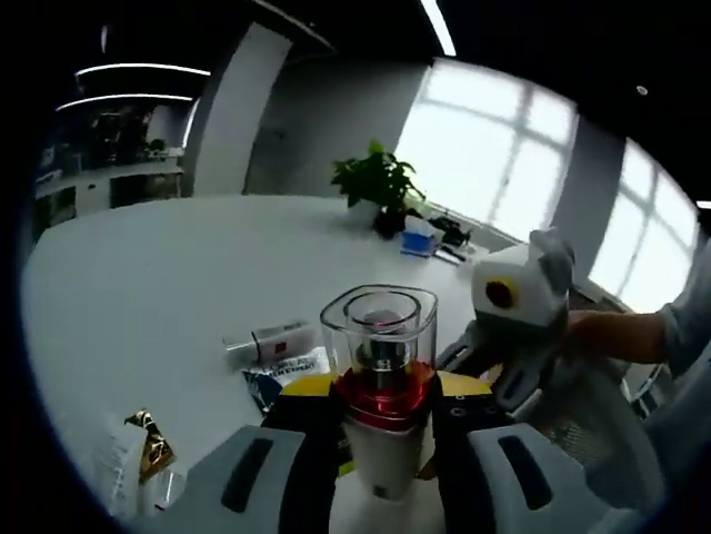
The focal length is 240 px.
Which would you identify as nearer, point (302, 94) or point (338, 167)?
point (338, 167)

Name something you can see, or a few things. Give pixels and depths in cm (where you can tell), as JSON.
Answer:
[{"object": "round white table", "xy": [144, 278]}, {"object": "green potted plant", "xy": [377, 188], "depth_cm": 92.2}, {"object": "clear square cap", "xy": [381, 384]}, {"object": "white printed tube", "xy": [121, 472]}]

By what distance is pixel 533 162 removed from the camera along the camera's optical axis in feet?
5.734

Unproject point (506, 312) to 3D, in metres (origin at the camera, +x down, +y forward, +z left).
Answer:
(0.027, 0.152, -0.092)

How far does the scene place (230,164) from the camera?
2.067 m

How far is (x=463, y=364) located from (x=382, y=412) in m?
0.115

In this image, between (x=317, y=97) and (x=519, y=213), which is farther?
(x=317, y=97)

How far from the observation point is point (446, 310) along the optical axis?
52.7 centimetres

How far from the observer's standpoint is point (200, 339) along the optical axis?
22.8 centimetres

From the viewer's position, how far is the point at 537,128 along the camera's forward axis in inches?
63.67

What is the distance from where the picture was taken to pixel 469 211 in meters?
2.142

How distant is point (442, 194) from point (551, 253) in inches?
89.27

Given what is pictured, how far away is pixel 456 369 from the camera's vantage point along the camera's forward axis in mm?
172

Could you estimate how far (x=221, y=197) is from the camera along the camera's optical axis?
838mm

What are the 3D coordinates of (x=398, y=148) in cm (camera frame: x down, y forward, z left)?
(-132.4, 223.1, -19.9)

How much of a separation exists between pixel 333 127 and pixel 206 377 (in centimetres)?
286.2

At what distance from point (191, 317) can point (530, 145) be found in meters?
2.642

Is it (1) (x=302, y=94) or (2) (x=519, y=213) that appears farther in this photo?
(1) (x=302, y=94)
